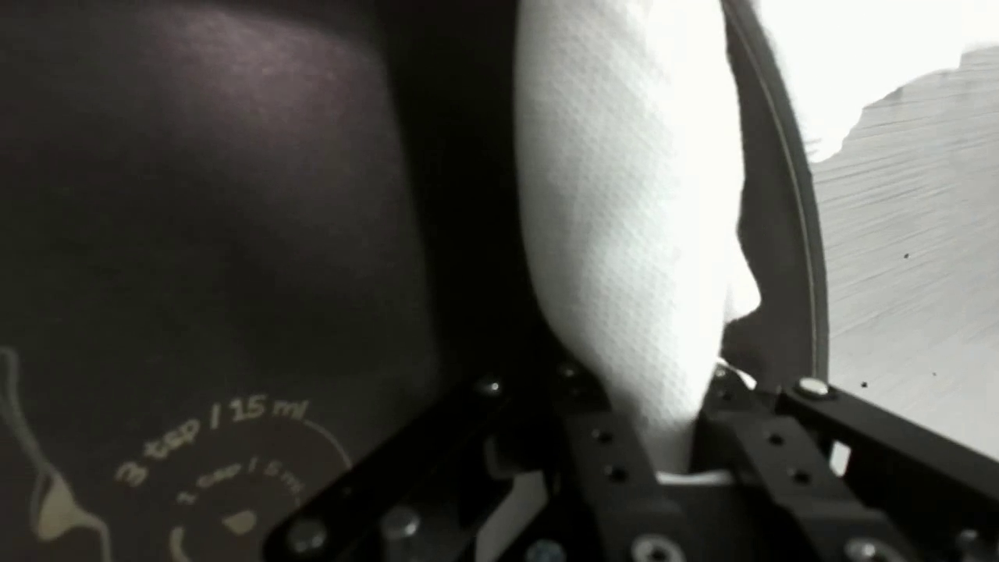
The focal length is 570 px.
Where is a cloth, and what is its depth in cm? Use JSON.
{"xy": [625, 195], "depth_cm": 11.7}
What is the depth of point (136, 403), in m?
0.125
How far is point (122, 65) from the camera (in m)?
0.112
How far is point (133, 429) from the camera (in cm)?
12.6
